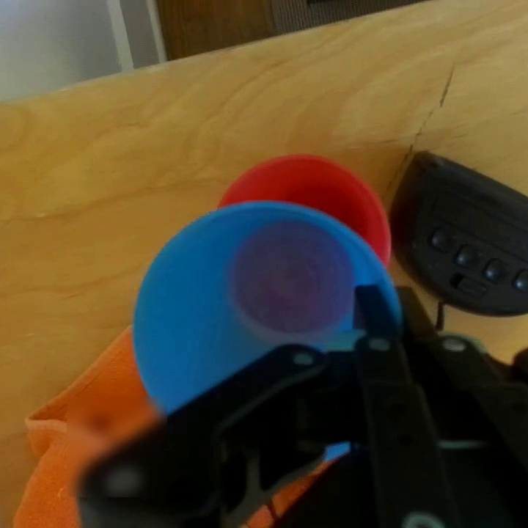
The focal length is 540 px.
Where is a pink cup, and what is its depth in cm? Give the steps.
Location: (317, 179)
Opposite edges: (243, 173), (387, 222)
Span in pixels = sqrt((387 - 243)^2 + (222 - 173)^2) = 152 px
Physical span ≈ 6.3 cm
Depth = focal length * physical span / span in pixels = 540 * 6.3 / 152 = 22.4 cm
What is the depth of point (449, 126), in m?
0.29
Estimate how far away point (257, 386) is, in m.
0.11
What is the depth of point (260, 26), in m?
1.03
